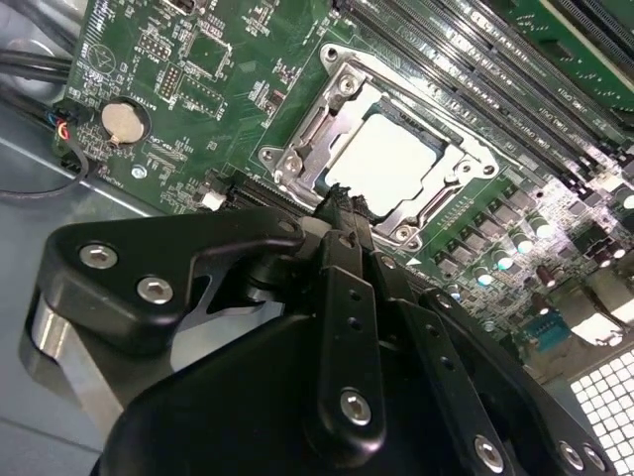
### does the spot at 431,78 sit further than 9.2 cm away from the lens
yes

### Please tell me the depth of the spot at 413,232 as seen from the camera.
20.9 cm

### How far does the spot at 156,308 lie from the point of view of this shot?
6.7 cm

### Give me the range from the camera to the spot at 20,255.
15.7 cm

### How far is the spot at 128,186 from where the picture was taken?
21.1 cm

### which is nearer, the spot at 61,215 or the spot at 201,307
the spot at 201,307

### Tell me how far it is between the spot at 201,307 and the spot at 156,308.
2.6 cm

